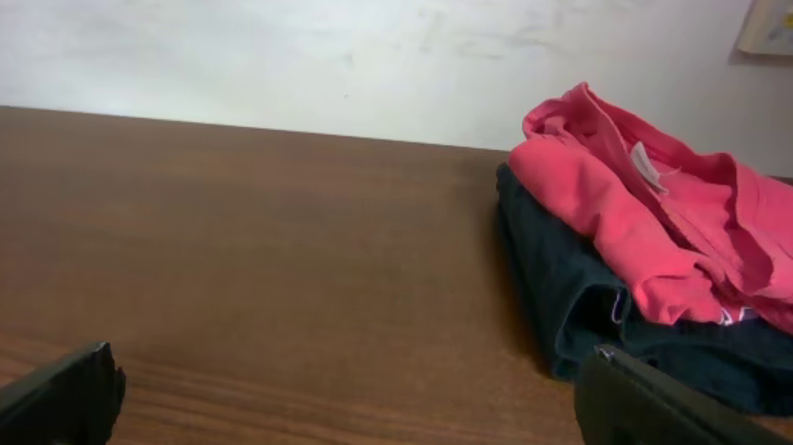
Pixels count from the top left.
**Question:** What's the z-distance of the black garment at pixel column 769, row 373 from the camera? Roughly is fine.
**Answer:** 288 millimeters

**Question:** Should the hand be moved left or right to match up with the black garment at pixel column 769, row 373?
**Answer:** right

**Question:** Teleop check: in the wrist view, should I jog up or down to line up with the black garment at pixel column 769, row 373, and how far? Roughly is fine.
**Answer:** down: 148 millimeters

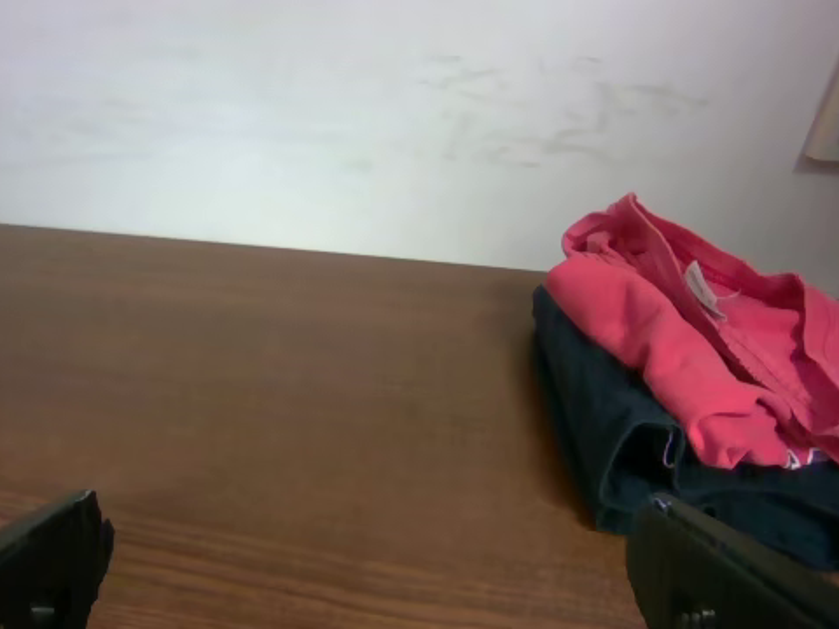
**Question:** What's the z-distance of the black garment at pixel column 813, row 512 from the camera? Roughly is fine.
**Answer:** 296 millimeters

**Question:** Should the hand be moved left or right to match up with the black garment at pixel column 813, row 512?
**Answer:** right

